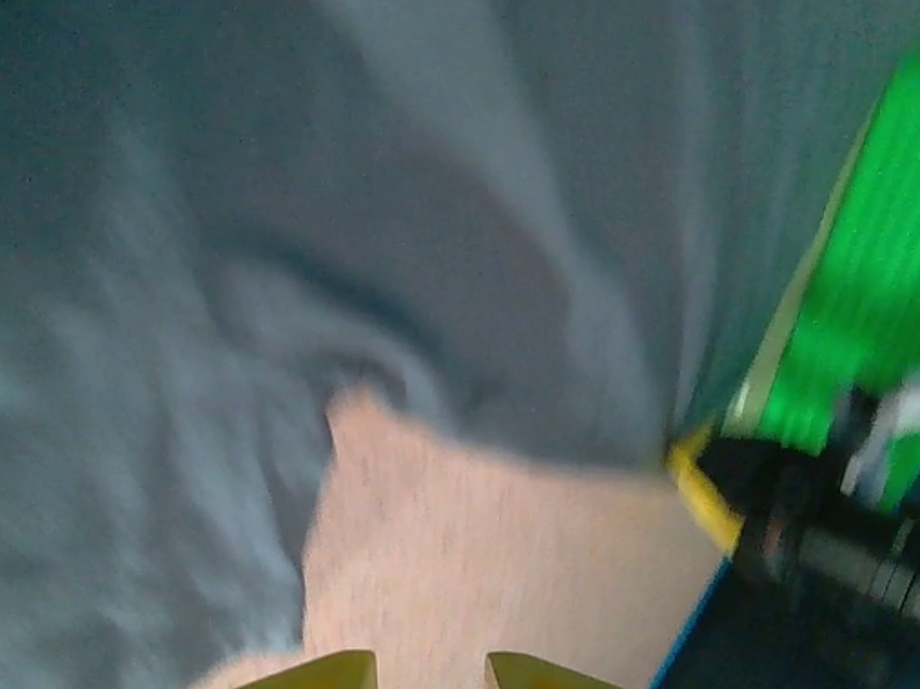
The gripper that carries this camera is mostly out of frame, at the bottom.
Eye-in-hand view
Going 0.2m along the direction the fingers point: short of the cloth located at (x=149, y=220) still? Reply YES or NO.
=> NO.
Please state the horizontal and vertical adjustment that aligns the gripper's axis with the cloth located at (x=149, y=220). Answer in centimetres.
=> 6.8 to the left, 4.1 up
